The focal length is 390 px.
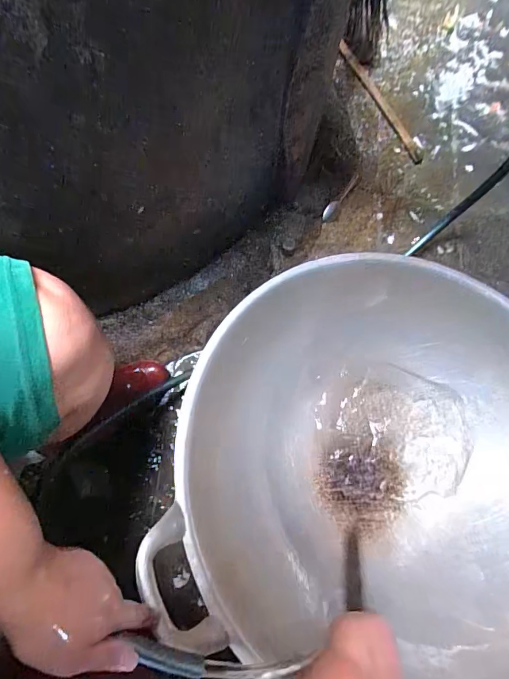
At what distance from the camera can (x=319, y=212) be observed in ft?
3.021

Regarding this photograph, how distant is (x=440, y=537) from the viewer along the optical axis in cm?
68.7

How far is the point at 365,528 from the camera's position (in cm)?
71.0

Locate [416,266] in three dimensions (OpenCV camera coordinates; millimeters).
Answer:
(291, -132, 706)

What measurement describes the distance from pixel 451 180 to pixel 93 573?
3.665 ft

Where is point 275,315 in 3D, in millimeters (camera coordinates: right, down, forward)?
(37, -43, 683)

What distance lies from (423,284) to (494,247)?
0.379 m

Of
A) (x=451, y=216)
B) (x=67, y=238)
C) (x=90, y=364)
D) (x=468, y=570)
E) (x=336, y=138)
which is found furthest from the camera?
(x=336, y=138)

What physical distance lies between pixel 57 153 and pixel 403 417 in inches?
28.28

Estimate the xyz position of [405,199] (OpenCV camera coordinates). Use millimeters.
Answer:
(378, -350, 980)

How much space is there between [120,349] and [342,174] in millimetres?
654

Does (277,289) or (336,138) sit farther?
(336,138)

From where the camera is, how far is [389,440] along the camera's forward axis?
77.0 centimetres

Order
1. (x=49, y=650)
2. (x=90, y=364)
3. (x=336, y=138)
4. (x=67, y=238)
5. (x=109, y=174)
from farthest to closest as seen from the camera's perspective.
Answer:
(x=336, y=138) → (x=67, y=238) → (x=109, y=174) → (x=90, y=364) → (x=49, y=650)

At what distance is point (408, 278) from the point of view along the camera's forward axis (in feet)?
2.372

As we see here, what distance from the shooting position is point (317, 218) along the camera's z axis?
92.2cm

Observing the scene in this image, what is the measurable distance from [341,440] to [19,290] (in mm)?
625

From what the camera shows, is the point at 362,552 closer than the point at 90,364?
No

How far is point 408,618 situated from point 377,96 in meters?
1.188

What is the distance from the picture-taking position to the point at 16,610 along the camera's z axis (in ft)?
0.895

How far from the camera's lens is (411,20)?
43.71 inches

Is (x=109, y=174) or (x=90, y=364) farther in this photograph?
(x=109, y=174)

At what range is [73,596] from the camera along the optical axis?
12.26 inches
